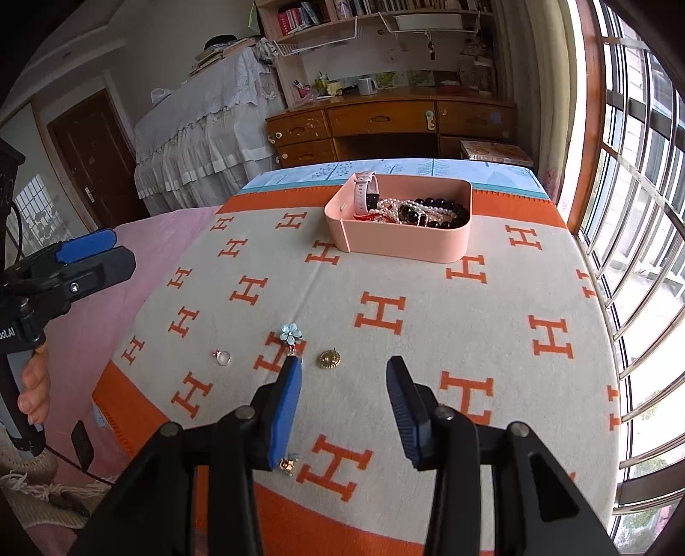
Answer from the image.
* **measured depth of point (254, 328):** 27.7 cm
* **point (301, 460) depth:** 17.6 cm
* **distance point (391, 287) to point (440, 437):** 21.2 cm
